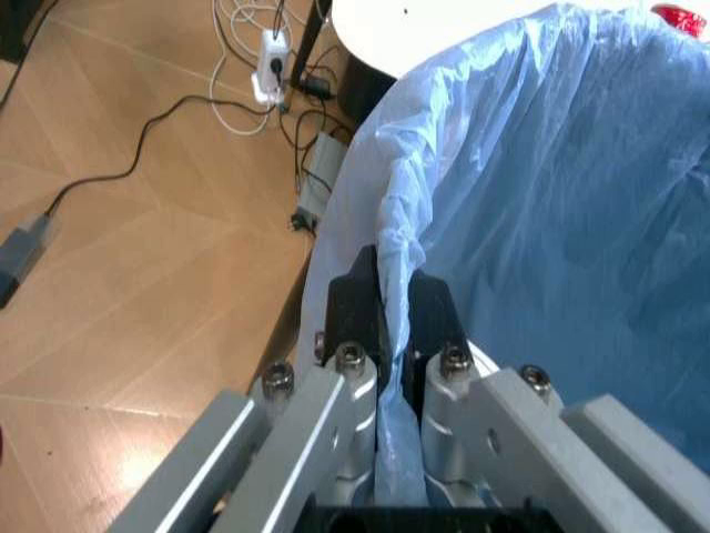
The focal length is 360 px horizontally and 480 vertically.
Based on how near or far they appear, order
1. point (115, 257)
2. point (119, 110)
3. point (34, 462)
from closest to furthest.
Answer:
point (34, 462) → point (115, 257) → point (119, 110)

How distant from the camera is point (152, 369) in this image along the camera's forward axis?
779 millimetres

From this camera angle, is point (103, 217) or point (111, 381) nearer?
point (111, 381)

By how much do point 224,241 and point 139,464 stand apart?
16.90 inches

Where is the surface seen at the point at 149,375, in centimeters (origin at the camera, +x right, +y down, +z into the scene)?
(-44.2, 17.4, 77.2)

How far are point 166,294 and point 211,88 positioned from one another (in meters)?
0.537

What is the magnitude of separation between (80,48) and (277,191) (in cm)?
61.8

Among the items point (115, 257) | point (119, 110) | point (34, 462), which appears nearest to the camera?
point (34, 462)

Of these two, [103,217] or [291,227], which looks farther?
[291,227]

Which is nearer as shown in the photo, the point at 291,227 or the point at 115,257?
the point at 115,257

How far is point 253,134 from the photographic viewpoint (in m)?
1.109

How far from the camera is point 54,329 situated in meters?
0.740

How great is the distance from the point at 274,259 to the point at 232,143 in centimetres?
31.0

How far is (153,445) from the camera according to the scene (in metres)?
0.731

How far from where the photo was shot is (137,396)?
0.751 meters

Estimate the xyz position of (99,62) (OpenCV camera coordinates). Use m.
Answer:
(-0.716, -0.435, 1.002)

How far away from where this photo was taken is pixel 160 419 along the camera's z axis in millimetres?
752

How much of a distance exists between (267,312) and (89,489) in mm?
440

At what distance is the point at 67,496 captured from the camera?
653mm

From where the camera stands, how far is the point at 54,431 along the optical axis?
0.681 meters

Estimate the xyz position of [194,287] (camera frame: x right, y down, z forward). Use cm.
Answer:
(-38.9, 3.4, 87.8)

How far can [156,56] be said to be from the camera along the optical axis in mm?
1081

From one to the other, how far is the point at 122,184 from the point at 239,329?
407mm
